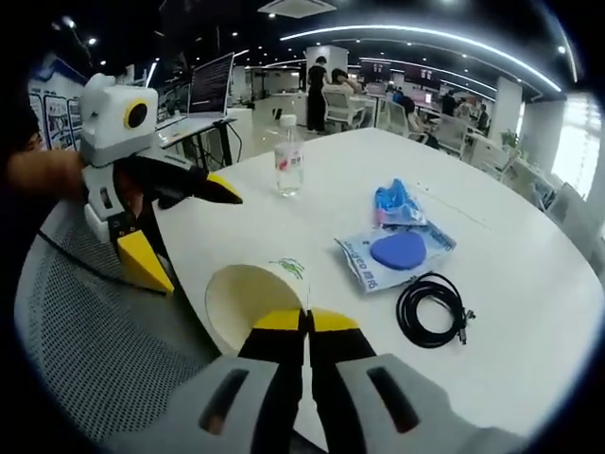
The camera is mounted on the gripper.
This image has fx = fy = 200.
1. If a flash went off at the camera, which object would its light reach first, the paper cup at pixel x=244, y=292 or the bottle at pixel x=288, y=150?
The paper cup.
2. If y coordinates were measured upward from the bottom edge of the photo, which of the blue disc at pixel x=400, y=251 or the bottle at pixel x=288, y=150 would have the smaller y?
The blue disc.
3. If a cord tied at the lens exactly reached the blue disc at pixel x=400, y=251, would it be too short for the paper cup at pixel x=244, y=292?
No.
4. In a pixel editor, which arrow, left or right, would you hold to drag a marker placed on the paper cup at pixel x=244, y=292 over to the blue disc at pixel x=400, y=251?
Right.
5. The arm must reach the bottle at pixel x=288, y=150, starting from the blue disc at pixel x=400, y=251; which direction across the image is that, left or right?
Left.
